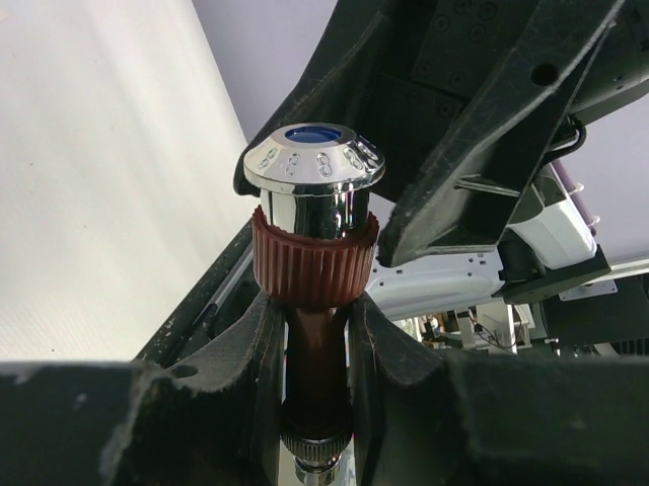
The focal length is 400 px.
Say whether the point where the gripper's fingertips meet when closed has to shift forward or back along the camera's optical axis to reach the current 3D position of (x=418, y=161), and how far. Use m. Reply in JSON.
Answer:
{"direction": "forward", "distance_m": 0.022}

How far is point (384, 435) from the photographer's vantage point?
2.52 inches

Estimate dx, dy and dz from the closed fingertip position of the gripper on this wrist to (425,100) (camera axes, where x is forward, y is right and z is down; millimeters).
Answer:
(14, 44, -78)

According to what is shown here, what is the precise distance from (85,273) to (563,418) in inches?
13.60

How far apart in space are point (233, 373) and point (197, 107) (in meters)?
0.549

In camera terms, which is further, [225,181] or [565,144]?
[225,181]

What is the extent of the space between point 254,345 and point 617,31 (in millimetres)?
216

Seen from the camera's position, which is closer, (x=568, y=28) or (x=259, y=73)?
(x=568, y=28)

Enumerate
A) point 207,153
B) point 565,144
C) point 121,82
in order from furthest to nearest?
point 207,153 → point 121,82 → point 565,144

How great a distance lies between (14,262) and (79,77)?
186mm

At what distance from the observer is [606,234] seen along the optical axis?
28.90 inches

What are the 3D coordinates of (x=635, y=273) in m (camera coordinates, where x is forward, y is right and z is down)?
(0.771, 0.607, 0.056)

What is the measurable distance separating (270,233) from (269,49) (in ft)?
2.182

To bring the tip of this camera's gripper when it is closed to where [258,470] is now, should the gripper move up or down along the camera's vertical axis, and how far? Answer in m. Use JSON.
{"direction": "down", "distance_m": 0.025}

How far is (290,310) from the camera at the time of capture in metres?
0.118

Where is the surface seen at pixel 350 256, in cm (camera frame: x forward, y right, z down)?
(10.7, 0.7, 0.3)

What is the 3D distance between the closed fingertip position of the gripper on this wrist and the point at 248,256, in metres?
0.450

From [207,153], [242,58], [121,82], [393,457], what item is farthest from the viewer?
[242,58]

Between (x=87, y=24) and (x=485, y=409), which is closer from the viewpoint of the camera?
(x=485, y=409)

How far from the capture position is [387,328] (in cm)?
9.9

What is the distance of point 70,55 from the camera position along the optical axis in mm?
345

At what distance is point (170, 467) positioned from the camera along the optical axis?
0.135ft

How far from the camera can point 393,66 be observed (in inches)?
6.46

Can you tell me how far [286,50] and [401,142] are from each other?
0.588 metres

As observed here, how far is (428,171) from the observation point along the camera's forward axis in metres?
0.110

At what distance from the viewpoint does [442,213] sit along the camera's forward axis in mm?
125

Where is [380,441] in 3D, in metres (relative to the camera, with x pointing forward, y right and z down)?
(0.067, 0.009, 0.033)
